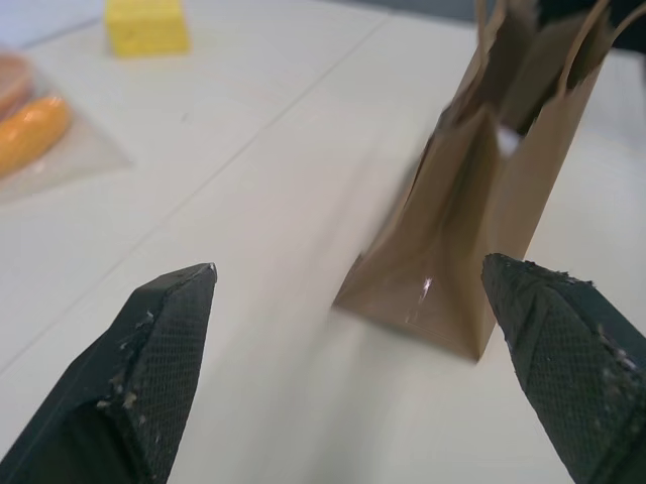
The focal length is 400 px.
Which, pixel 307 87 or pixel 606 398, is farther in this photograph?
pixel 307 87

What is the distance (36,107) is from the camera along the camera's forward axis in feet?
1.260

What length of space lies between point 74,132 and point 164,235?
0.192 meters

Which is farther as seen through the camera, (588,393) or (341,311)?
(341,311)

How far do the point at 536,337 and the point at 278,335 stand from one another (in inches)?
7.61

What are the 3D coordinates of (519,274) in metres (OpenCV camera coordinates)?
(0.043, 0.007, 0.088)

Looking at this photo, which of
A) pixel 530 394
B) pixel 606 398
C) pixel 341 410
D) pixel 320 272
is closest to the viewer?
pixel 606 398

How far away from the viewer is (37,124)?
0.378 m

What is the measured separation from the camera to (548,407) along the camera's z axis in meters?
0.077

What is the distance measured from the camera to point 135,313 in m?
0.070

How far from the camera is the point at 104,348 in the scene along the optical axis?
6.3cm

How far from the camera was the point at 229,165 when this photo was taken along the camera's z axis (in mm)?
379

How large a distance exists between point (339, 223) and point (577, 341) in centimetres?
26.7

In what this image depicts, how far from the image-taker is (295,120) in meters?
0.440

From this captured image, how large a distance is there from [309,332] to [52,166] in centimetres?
29.7

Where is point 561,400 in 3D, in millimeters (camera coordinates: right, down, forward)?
(43, 28, 72)

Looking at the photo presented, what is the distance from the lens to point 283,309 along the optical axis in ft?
0.883

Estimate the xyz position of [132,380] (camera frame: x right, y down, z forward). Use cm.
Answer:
(-2.9, 2.0, 5.9)

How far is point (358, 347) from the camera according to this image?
9.91 inches

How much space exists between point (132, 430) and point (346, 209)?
11.54 inches

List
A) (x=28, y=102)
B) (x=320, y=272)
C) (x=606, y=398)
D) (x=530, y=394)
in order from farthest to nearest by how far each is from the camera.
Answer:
(x=28, y=102), (x=320, y=272), (x=530, y=394), (x=606, y=398)

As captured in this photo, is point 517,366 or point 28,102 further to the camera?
point 28,102

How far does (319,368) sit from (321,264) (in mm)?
83
